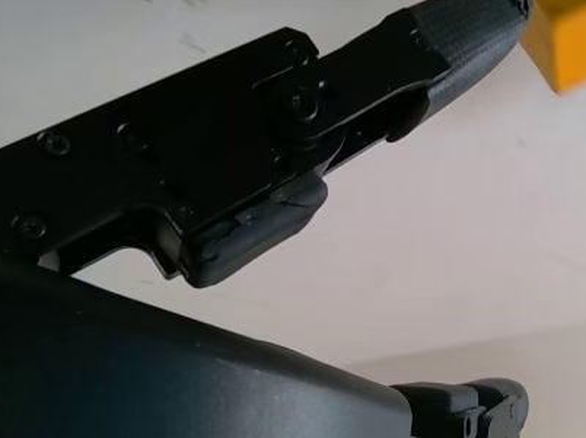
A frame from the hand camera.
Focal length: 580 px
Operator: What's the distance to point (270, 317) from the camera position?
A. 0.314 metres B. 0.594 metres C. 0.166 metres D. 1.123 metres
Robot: B. 0.594 metres
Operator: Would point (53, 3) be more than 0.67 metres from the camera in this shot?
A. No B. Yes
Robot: A. No
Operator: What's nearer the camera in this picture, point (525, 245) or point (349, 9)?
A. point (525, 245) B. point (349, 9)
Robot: B. point (349, 9)
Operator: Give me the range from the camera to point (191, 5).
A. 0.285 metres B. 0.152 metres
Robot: A. 0.285 metres
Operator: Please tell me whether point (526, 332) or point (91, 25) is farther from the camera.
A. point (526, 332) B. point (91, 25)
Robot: A. point (526, 332)
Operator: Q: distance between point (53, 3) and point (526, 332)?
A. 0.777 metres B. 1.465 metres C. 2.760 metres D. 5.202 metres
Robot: A. 0.777 metres
